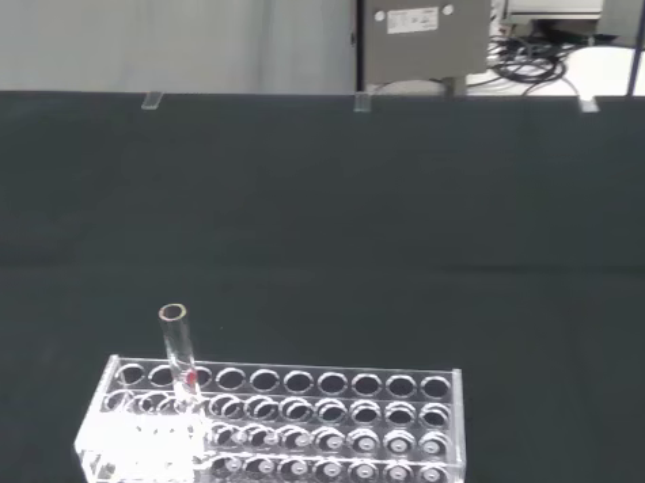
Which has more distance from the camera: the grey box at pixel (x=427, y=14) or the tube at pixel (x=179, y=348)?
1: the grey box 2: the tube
1
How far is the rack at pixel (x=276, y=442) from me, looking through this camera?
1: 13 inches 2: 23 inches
2
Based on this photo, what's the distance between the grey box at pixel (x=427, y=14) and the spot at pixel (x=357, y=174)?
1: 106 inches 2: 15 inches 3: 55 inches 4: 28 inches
3
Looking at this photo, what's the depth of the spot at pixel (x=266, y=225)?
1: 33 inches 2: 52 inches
1
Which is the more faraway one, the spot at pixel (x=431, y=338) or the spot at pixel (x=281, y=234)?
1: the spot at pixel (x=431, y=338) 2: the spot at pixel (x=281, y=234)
2
